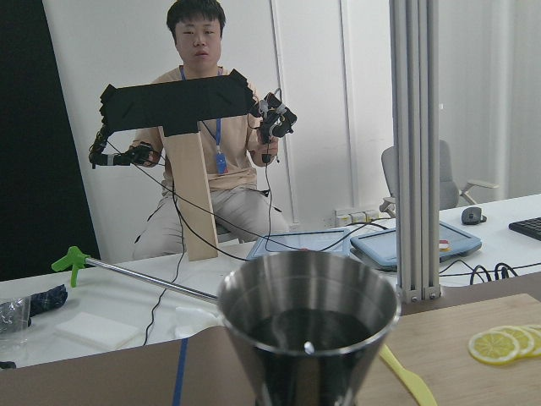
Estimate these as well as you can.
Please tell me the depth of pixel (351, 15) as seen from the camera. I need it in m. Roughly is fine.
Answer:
About 2.40 metres
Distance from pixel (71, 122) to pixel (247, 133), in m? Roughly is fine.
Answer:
About 1.22 metres
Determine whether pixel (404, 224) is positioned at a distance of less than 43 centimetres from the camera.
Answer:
Nope
